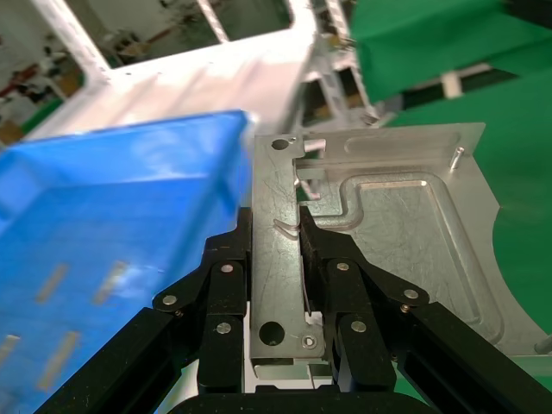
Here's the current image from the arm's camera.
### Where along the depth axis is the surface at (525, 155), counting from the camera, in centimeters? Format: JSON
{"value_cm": 60.3}

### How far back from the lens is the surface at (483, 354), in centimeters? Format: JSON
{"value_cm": 8.8}

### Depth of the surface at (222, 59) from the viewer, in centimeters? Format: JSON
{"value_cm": 66.3}

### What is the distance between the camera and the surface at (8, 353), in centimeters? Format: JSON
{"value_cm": 29.9}

